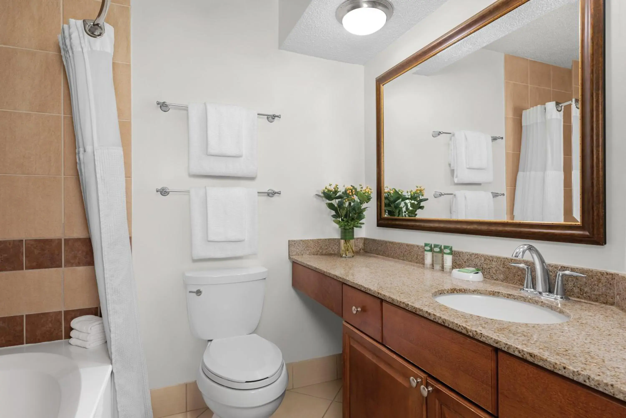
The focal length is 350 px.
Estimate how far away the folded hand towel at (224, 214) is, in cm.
196.1
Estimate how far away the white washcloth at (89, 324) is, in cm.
165.6
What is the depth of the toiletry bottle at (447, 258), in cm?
163.6
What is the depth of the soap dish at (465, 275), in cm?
144.6
